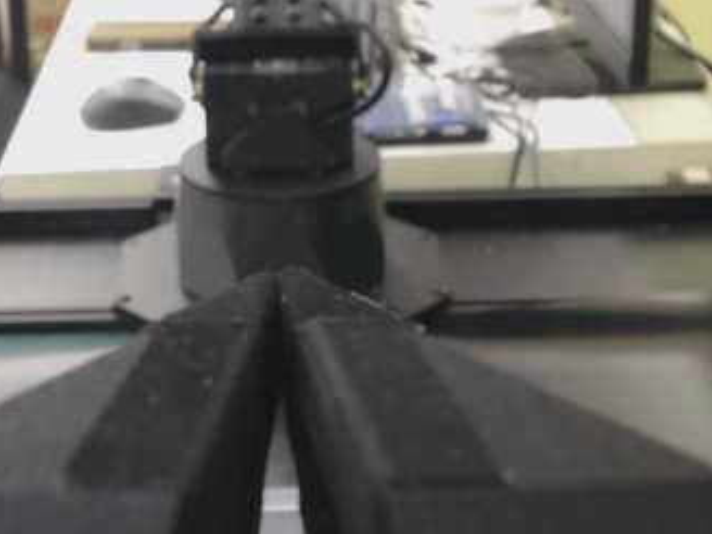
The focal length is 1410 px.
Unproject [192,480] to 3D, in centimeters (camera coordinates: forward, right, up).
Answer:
(9.0, -1.1, -1.4)

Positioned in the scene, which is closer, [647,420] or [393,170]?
[647,420]

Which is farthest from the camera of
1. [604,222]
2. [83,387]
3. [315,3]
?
[604,222]

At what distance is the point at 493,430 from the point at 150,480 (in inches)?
0.95

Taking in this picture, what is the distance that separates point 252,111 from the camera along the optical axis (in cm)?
74.4

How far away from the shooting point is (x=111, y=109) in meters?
1.214

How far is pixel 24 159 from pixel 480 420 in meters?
1.078

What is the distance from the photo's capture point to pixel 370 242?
0.804 meters

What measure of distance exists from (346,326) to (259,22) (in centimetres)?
60.2

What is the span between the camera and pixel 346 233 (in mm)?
783

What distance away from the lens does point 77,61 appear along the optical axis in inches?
52.63

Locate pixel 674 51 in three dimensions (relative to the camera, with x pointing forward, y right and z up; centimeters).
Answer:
(133.7, 29.5, 20.1)

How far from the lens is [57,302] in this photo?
0.840 m

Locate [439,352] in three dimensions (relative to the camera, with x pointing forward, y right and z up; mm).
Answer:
(119, 7, -7)

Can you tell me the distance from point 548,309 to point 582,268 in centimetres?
7.3

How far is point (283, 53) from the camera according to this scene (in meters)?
0.726

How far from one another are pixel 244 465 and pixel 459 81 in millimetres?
1202

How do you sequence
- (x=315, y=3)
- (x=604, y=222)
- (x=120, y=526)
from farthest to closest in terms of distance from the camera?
(x=604, y=222), (x=315, y=3), (x=120, y=526)

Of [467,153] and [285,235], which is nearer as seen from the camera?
[285,235]

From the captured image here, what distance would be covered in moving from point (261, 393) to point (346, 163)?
0.650 meters

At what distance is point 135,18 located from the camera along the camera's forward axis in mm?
1479

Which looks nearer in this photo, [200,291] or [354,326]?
[354,326]

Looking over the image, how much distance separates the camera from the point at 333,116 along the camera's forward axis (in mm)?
748
